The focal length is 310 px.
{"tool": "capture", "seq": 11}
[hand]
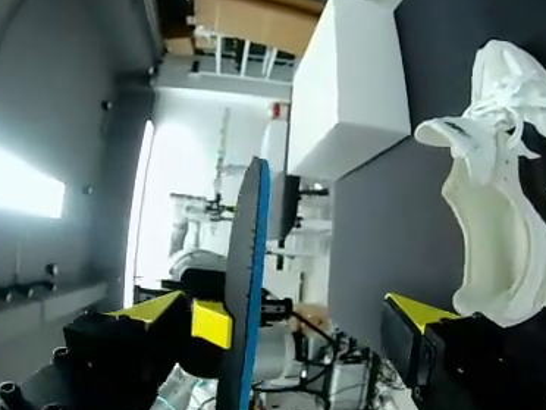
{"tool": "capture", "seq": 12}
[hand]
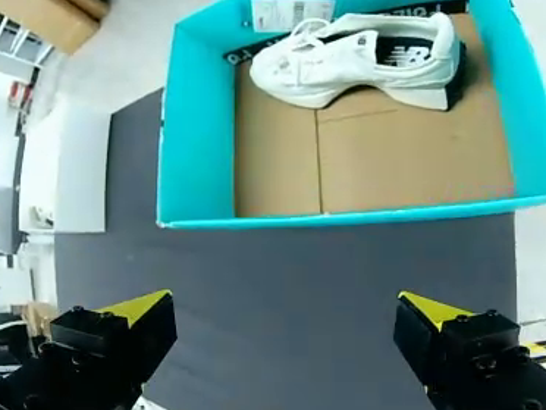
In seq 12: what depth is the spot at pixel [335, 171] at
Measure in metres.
0.4 m

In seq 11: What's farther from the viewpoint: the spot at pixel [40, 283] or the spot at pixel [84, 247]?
The spot at pixel [84, 247]

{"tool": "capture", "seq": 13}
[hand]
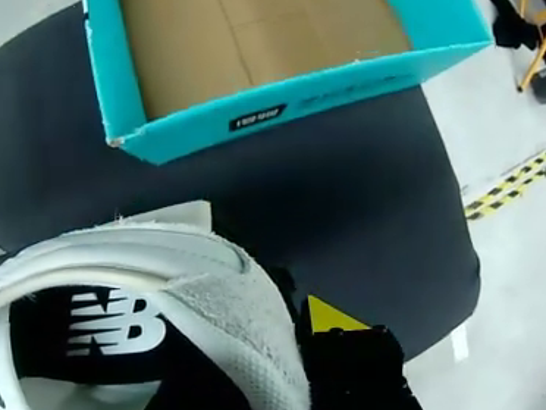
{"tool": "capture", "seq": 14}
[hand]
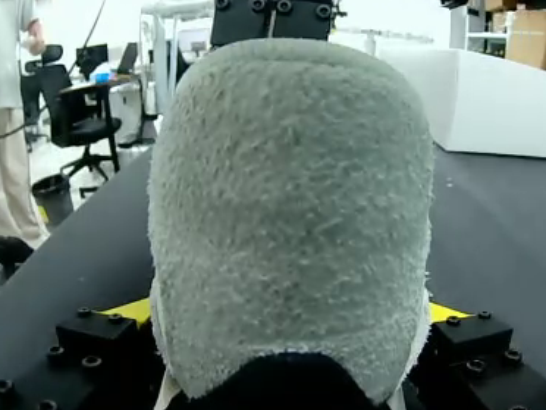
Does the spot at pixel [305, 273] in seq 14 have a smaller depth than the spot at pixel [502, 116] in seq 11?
Yes

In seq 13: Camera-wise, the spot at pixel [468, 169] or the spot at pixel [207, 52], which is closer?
The spot at pixel [207, 52]

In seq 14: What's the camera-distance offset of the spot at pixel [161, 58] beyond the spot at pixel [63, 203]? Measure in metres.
0.4 m

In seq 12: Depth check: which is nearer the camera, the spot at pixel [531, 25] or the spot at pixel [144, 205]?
The spot at pixel [144, 205]

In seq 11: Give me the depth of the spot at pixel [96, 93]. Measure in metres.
3.8 m

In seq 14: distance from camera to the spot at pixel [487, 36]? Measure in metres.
3.1 m

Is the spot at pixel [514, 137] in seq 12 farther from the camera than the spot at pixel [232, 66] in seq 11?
No

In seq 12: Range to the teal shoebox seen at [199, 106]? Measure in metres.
0.4 m

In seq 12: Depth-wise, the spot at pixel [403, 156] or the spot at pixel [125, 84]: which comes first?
The spot at pixel [403, 156]

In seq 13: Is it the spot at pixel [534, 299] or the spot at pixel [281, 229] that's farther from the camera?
The spot at pixel [534, 299]

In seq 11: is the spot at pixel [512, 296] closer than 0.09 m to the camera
No

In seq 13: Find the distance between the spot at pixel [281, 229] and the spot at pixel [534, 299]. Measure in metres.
2.1 m

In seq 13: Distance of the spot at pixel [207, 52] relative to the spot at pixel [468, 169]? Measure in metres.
1.4 m

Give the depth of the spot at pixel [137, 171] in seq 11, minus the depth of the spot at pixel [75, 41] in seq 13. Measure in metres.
4.1 m

